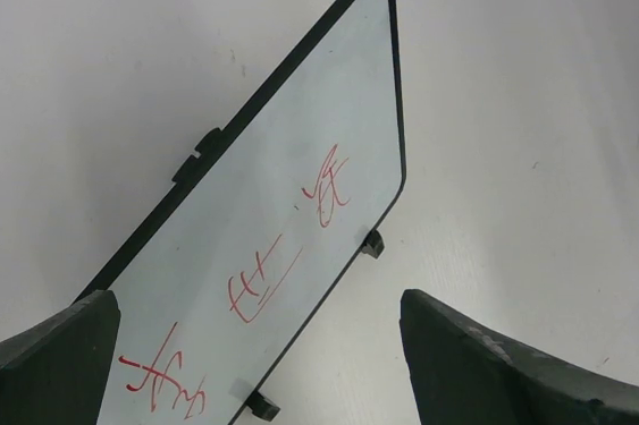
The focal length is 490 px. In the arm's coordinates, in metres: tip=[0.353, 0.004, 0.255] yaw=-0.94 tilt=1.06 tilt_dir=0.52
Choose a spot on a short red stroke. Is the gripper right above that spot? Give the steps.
Short red stroke: at (165, 380)
Where the gripper would land: (219, 308)
Gap right in the picture ~ -0.028 m
Gap up in the picture ~ -0.037 m
Picture right, in the arm's axes = (cos(yaw), sin(yaw)) = (cos(-0.94), sin(-0.94)) = (0.590, -0.808)
Picture up, in the arm's axes = (-sin(yaw), cos(yaw)) = (0.808, 0.590)
Move = gap right * picture right + gap up * picture up = -0.028 * (0.590, -0.808) + (-0.037) * (0.808, 0.590) = (-0.046, 0.001) m
New position = tip + move = (0.353, 0.004) + (-0.046, 0.001) = (0.307, 0.005) m
Distance to move = sqrt((-0.046)**2 + 0.001**2) = 0.046 m
Lined up (within 0.02 m)? 0.046 >= 0.02, so no
